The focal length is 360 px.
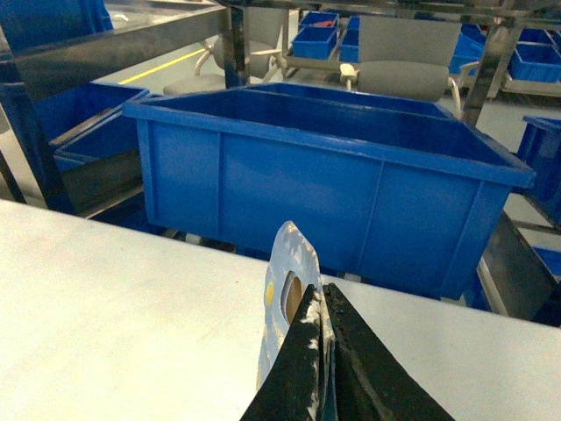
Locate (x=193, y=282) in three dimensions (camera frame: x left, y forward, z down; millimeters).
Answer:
(100, 362, 66)

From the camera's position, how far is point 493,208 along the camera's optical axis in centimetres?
37.3

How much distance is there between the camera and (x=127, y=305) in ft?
1.099

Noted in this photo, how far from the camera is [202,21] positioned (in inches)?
33.75

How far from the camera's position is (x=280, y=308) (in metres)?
0.130

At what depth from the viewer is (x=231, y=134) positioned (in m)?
0.412

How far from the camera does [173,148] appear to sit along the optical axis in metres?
0.444

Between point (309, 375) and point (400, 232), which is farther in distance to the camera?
point (400, 232)

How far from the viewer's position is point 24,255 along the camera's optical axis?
379 mm

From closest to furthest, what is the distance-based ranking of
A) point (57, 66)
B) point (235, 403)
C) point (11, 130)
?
1. point (235, 403)
2. point (11, 130)
3. point (57, 66)

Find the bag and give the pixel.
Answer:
(282, 290)

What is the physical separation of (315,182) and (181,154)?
17.5 cm

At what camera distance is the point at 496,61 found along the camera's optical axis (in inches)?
33.26

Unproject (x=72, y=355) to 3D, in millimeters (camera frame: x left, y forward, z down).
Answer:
(181, 288, 113)

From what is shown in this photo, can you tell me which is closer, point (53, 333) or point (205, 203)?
point (53, 333)

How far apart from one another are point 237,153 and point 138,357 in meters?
0.241

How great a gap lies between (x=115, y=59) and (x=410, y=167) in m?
0.551

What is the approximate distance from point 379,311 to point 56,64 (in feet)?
1.818
